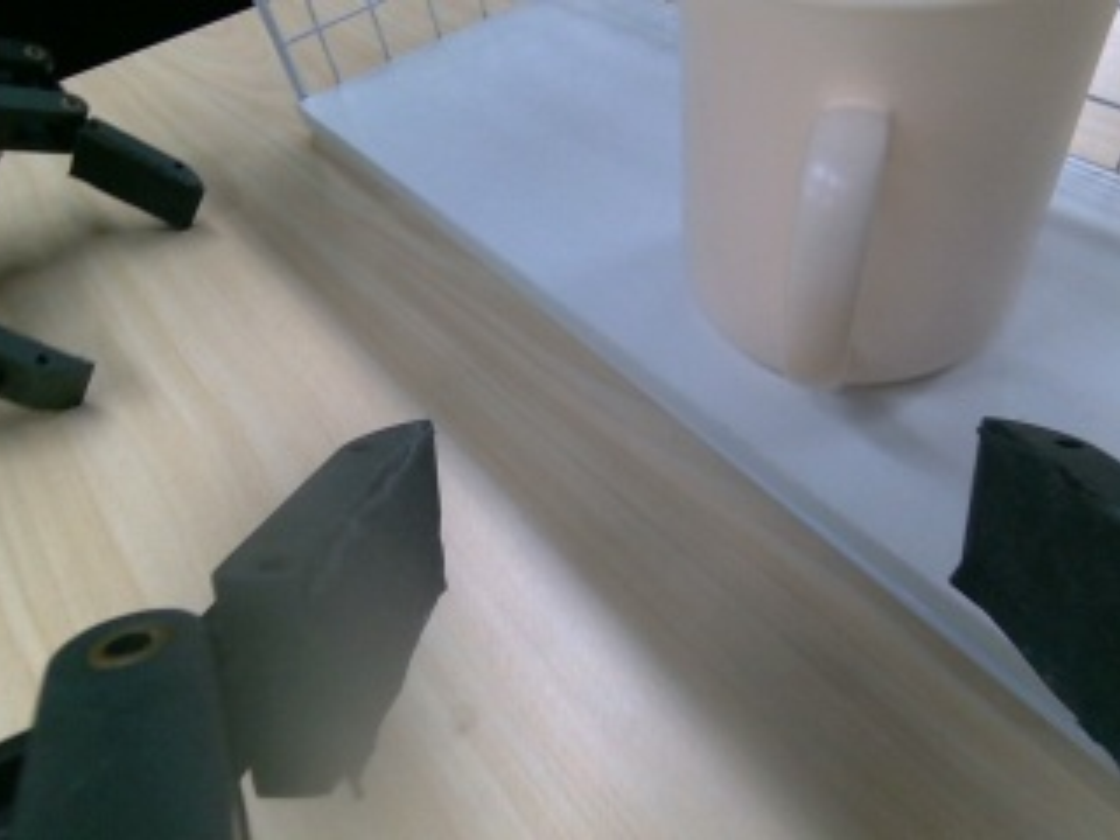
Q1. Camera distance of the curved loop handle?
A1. 130 mm

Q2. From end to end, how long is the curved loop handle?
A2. 50 mm

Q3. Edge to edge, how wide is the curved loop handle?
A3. 12 mm

